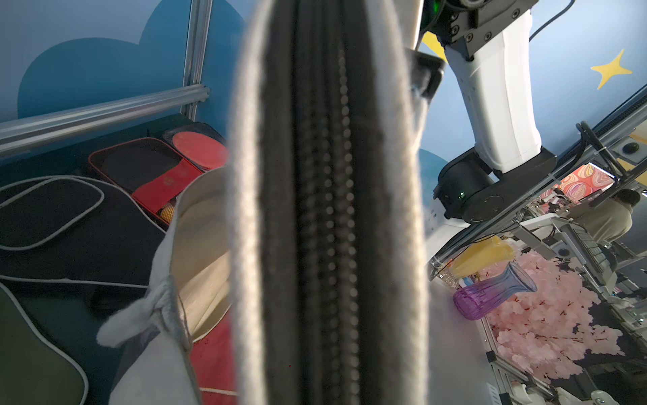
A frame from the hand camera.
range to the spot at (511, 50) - 22 cm
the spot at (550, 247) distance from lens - 70 cm
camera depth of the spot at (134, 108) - 52 cm
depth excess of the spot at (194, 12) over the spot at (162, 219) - 16 cm
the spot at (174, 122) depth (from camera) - 63 cm
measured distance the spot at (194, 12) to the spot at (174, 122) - 27 cm
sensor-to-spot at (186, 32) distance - 59 cm
